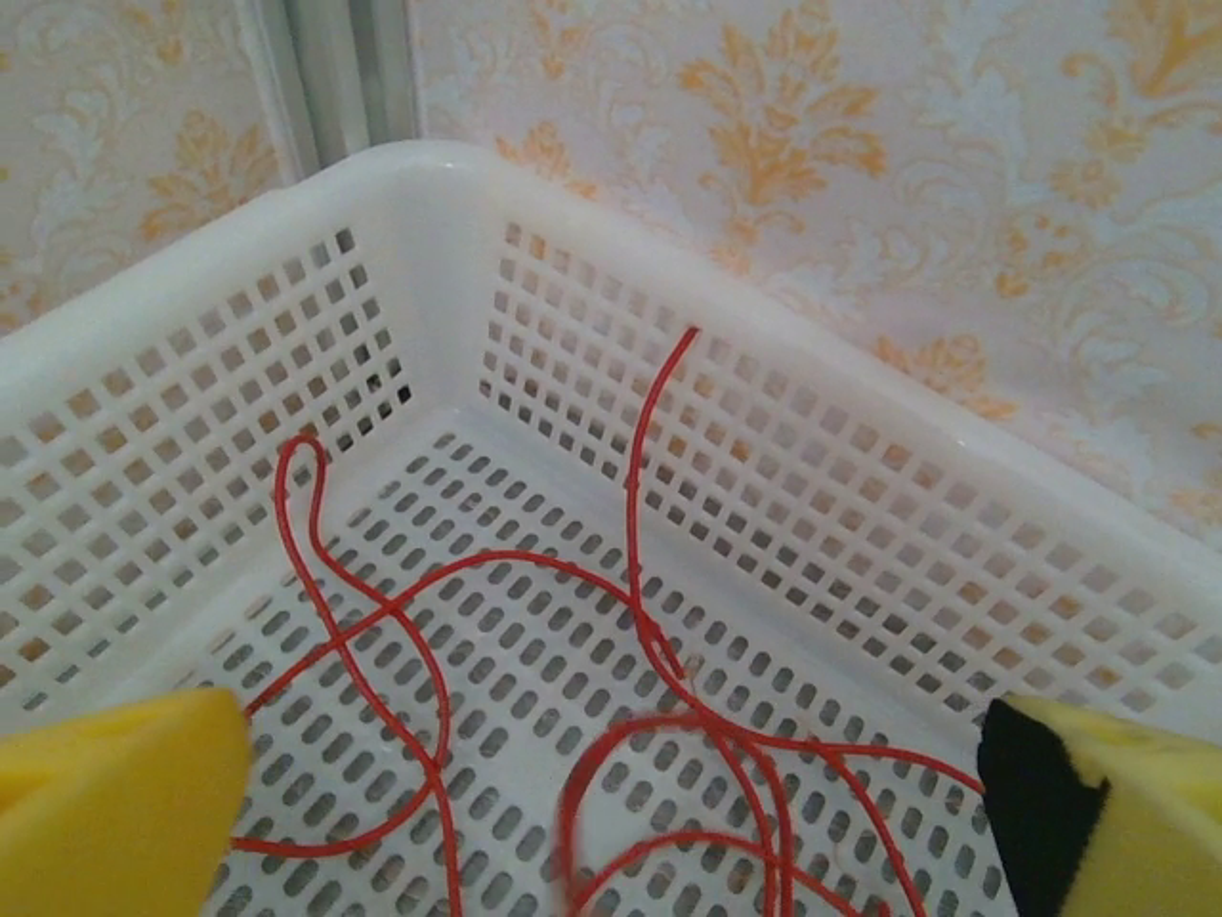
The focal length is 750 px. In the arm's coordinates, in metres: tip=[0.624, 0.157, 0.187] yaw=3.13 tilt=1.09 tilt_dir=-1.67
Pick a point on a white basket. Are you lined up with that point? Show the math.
White basket: pixel (440, 170)
Going straight down, the gripper lands at: (532, 891)
Error right in the image ≈ -0.048 m
Error up in the image ≈ 0.201 m
Image right, in the arm's axes = (cos(yaw), sin(yaw)) = (cos(3.13), sin(3.13)) = (-1.000, 0.012)
Image up, in the arm's axes = (-sin(yaw), cos(yaw)) = (-0.012, -1.000)
Move = error right · image right + error up · image up = -0.048 · (-1.000, 0.012) + 0.201 · (-0.012, -1.000) = (0.046, -0.202) m
Goal = tip + move = (0.624, 0.157) + (0.046, -0.202) = (0.670, -0.045) m
Distance to move = √(0.046² + (-0.202)²) = 0.207 m
Lined up (within 0.02 m)? 0.207 ≥ 0.02, so no
